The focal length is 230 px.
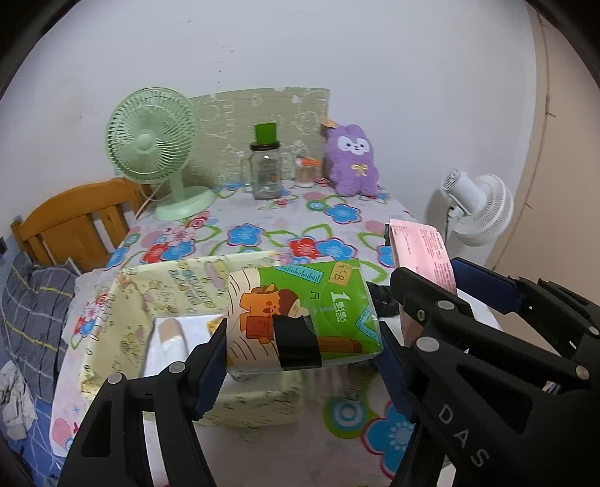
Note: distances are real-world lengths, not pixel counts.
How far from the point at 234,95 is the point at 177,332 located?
0.59 m

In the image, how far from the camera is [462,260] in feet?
0.40

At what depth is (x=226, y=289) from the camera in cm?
25.3

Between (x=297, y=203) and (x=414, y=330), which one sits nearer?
(x=414, y=330)

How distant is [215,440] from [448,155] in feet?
3.33

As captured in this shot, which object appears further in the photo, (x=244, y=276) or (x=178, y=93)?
(x=178, y=93)

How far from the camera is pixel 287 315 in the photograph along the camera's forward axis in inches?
4.15

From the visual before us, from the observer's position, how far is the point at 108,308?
17.7 cm

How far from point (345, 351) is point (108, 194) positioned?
82.2 centimetres

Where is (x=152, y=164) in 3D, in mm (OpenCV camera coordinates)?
(-306, -199, 367)

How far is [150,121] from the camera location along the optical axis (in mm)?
308

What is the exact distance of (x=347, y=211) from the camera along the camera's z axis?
0.52m

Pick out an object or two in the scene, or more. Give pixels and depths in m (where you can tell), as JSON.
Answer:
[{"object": "green lid", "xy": [266, 133], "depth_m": 0.468}, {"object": "yellow patterned box", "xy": [158, 296], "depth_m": 0.244}, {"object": "small jar", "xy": [306, 172], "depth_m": 0.590}, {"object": "green tissue pack", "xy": [300, 315], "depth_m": 0.106}, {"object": "purple plush toy", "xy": [351, 164], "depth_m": 0.549}, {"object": "wooden chair", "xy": [75, 220]}]

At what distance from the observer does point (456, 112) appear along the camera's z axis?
1.874ft

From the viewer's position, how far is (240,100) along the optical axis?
1.648 ft

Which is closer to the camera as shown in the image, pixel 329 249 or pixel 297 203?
pixel 329 249

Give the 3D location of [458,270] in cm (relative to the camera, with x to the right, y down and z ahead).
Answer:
(9.9, 0.6, 12.2)

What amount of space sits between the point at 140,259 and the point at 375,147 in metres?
0.72
